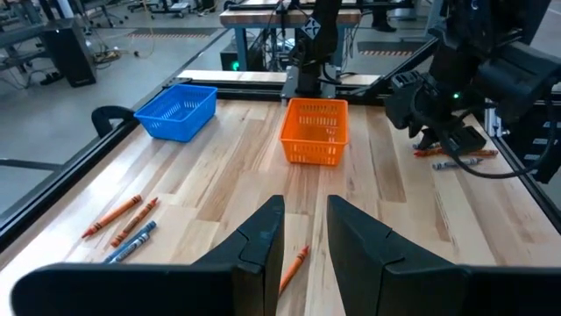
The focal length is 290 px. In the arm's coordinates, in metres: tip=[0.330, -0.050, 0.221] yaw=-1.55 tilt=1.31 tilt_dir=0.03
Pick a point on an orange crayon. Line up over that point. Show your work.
Orange crayon: at (294, 269)
Spot straight below the gripper: below the picture
Offset right in the picture ≈ -0.005 m
Offset up in the picture ≈ 0.124 m
Picture right, in the arm's axes = (cos(yaw), sin(yaw)) = (cos(-1.55), sin(-1.55)) = (0.021, -1.000)
Picture up, in the arm's axes = (-sin(yaw), cos(yaw)) = (1.000, 0.021)
Move = offset right * picture right + offset up * picture up = -0.005 * (0.021, -1.000) + 0.124 * (1.000, 0.021) = (0.124, 0.008) m
Target = tip + move = (0.330, -0.050) + (0.124, 0.008) = (0.454, -0.042) m
Distance to move = sqrt(0.124^2 + 0.008^2) = 0.124 m
Lined up before the move (within 0.02 m)? 0.124 >= 0.02, so no
